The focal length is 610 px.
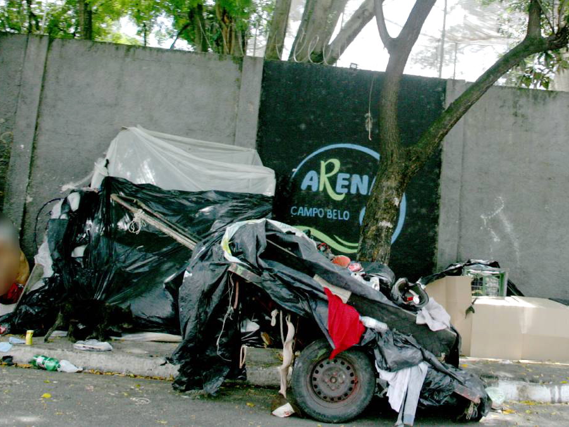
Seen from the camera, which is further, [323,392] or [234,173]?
[234,173]

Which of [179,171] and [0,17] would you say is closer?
[179,171]

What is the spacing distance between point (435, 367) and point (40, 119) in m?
6.34

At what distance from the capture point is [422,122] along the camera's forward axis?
8815mm

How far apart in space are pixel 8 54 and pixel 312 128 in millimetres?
4329

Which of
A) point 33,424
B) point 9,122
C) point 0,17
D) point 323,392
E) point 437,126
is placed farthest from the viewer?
point 0,17

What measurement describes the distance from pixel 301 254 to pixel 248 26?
5.73 m

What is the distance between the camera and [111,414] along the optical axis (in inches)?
172

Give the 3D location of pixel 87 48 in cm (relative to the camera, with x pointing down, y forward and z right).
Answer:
(-230, 851, -274)

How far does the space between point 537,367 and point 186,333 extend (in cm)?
418

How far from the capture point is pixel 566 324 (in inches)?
292

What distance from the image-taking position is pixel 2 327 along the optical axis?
6337mm

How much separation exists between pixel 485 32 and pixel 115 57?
23.4ft

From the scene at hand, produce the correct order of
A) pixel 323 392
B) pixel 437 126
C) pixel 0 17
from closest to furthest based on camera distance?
pixel 323 392 < pixel 437 126 < pixel 0 17

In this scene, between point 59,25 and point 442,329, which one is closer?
point 442,329

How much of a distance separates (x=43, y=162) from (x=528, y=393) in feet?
21.7

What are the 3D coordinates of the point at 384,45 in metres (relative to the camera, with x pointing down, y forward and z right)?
(-2.01, 7.33, 1.19)

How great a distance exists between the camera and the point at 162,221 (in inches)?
270

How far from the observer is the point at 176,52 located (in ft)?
28.2

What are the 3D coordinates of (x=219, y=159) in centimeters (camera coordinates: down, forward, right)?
(-70, 789, -84)

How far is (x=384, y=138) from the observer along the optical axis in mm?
7010

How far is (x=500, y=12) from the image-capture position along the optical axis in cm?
1197

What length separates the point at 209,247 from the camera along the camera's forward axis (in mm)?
4950
